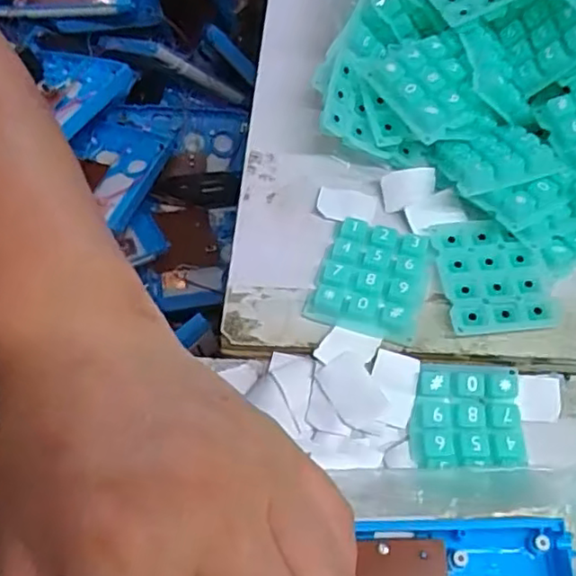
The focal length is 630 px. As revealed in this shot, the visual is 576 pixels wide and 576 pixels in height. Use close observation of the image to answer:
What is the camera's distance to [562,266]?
28.8 centimetres

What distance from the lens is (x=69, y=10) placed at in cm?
74.0

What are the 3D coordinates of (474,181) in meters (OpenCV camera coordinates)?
(0.086, -0.049, 0.281)

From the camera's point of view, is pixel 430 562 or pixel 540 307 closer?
pixel 430 562

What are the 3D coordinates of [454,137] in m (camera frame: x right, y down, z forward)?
(0.084, -0.076, 0.306)

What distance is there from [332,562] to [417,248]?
156 millimetres

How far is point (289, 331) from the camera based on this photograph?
278 mm

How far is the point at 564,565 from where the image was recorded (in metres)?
0.205

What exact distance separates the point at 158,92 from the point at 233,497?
0.734 m

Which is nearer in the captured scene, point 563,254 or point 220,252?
point 563,254

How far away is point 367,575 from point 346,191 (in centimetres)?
18.2

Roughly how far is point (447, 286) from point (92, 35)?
0.640 meters

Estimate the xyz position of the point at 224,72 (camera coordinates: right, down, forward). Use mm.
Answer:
(-81, -277, 805)

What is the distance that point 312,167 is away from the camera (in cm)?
32.6

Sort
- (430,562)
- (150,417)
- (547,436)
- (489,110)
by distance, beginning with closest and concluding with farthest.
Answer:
1. (150,417)
2. (430,562)
3. (547,436)
4. (489,110)

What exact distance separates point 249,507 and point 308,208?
0.175 m

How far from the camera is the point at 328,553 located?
0.578ft

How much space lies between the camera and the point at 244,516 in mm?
170

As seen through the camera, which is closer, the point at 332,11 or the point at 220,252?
the point at 332,11

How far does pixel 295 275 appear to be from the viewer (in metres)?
0.292

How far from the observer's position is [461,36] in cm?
30.7

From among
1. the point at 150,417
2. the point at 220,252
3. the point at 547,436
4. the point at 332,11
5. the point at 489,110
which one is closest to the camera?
the point at 150,417

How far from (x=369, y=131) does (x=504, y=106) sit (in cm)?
6.9
